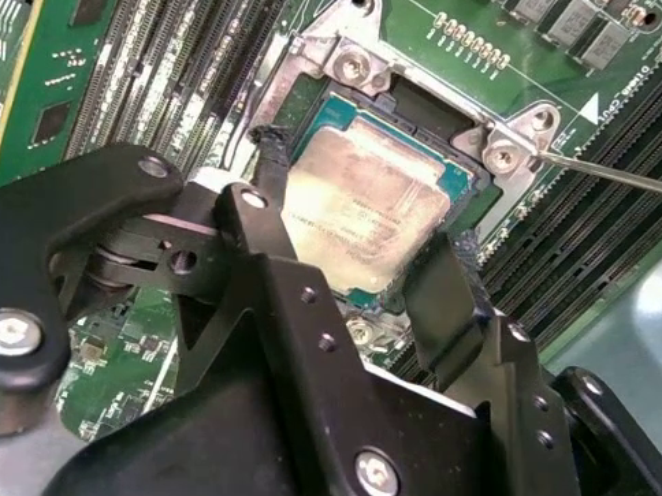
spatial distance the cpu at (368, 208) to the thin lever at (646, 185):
0.065 meters
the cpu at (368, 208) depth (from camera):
0.148 meters
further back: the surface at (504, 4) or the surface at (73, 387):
the surface at (73, 387)
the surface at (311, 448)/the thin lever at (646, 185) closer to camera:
the surface at (311, 448)
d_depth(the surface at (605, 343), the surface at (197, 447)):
0.113 meters
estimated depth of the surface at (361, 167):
0.142 meters
